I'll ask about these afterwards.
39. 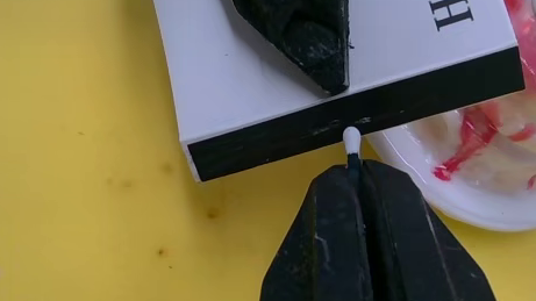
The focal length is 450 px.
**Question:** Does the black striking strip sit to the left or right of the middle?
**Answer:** right

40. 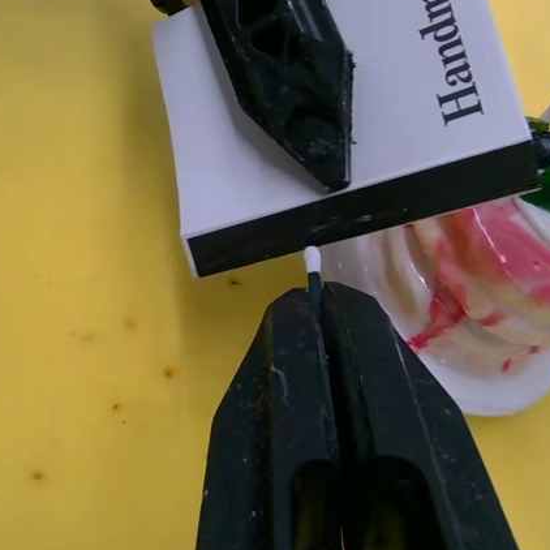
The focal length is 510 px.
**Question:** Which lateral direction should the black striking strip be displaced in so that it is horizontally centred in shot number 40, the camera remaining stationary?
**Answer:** left

